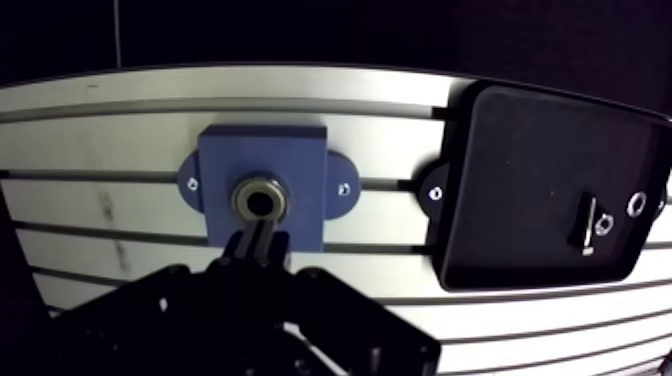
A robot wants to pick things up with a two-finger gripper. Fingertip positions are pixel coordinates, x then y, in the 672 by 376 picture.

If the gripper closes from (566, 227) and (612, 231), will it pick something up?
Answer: Yes

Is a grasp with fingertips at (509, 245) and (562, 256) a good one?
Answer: No

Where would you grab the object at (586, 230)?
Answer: [[569, 221], [615, 220]]

